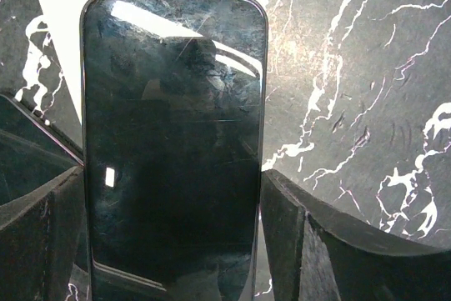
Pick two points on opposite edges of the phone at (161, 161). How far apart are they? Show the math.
Real size ≈ 6.9 cm
Opposite edges: (84, 161), (260, 161)
Size in pixels = 260 − 84 = 176 px
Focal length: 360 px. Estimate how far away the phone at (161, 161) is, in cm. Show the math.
Depth = focal length × real size ÷ size in pixels = 360 × 6.9 ÷ 176 = 14.1 cm
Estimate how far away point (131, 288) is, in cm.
15.2
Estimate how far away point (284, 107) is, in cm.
25.5
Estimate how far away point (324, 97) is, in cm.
25.3
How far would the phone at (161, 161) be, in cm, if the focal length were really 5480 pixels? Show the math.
Depth = focal length × real size ÷ size in pixels = 5480 × 6.9 ÷ 176 = 214.8 cm
